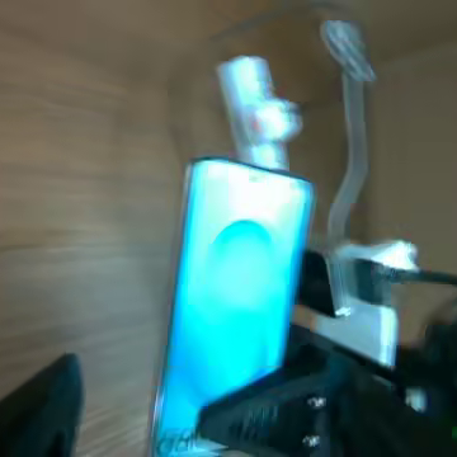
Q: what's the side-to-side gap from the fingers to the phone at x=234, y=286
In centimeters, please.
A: right by 1.0
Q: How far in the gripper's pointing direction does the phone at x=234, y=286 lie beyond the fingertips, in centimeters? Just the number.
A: 6.0
